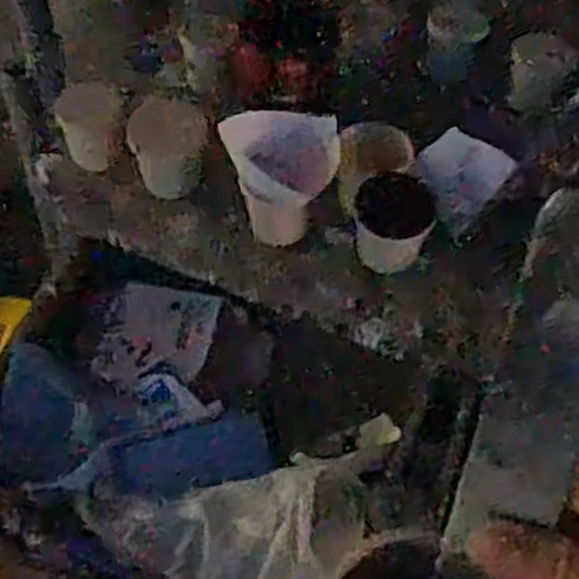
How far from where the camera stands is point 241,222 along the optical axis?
0.882m

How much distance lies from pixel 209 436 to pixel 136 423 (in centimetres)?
8.2

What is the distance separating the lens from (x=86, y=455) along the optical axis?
3.008ft

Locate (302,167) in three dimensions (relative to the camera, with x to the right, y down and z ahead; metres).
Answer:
(0.013, -0.122, 0.843)

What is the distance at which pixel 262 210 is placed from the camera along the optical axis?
864mm

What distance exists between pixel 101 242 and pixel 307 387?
10.95 inches

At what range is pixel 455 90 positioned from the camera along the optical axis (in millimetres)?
846

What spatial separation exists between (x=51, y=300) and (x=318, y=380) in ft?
1.037

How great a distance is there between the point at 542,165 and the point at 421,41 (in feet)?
0.575

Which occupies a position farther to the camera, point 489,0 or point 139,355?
point 139,355

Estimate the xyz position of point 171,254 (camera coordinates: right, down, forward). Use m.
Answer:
(-0.129, -0.039, 0.921)

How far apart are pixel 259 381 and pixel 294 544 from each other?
0.763 ft

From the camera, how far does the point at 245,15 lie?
0.859 m

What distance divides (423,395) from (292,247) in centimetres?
20.0

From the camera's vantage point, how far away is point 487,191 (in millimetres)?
853

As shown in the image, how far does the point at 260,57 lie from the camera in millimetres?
869

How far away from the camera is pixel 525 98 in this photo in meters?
0.835

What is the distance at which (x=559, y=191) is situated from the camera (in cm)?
85.5

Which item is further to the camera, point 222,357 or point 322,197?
point 222,357

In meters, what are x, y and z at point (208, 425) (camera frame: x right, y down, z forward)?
(-0.089, 0.148, 0.930)
